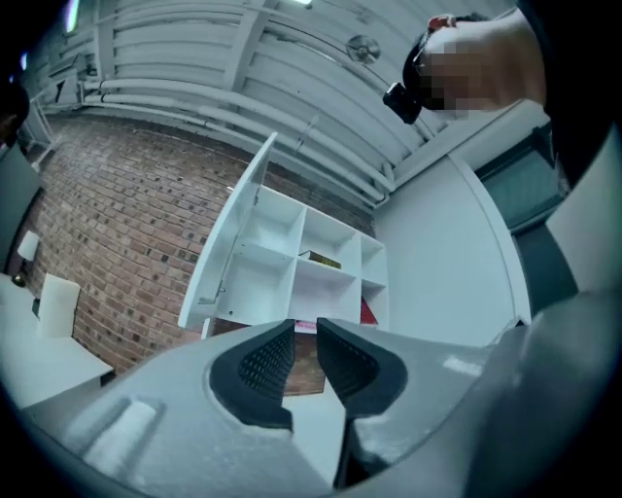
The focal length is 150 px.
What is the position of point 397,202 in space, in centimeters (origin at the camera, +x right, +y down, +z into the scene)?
(98.7, -49.4, 147.3)

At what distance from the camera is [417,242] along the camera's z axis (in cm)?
114.6

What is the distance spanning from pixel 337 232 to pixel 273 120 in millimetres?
1061

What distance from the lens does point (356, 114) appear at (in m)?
1.05

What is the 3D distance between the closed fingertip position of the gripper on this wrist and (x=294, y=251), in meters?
0.59

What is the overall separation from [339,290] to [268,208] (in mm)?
686

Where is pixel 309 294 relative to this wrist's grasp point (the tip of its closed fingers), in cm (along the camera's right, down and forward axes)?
(-0.5, 24.9, 79.9)

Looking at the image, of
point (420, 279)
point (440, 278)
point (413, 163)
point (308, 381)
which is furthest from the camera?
point (413, 163)

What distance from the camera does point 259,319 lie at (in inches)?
27.85

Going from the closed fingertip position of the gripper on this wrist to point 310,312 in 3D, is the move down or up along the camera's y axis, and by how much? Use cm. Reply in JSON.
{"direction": "down", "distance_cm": 35.7}

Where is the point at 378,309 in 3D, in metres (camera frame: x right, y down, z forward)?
(0.480, 0.437, 0.917)

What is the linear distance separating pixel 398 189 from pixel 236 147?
5.789ft

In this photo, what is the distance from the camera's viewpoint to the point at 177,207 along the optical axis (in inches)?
29.01

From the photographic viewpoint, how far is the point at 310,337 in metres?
0.88

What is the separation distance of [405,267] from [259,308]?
122.9cm

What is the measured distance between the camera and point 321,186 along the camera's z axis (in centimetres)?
146.5

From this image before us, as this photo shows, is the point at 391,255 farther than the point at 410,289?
Yes

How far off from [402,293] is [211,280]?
1.37m

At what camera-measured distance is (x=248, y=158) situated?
1140 millimetres

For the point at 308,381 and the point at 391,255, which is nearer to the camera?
the point at 308,381

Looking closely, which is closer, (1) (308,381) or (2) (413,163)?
(1) (308,381)

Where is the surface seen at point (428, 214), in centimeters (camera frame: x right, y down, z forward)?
(108.3, -29.4, 111.0)

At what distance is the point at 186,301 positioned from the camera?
207mm

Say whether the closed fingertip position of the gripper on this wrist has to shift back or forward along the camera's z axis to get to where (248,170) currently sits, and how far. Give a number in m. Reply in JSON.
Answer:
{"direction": "forward", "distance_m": 0.248}

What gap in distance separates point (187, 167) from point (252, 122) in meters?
0.61

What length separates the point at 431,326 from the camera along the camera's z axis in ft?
2.67

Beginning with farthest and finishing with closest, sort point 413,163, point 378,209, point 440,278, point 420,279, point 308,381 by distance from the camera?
point 378,209, point 413,163, point 420,279, point 440,278, point 308,381
